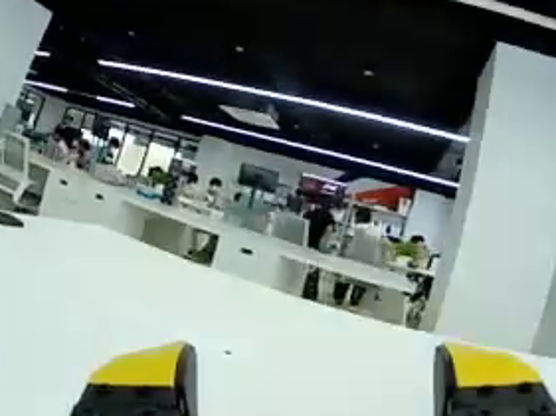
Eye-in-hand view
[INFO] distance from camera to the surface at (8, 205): 108.0 inches.
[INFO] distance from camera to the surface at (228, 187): 159.6 inches.
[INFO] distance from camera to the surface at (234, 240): 92.5 inches.
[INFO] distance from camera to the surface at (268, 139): 158.8 inches.
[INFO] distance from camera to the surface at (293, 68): 142.9 inches.
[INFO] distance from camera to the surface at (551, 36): 77.4 inches.
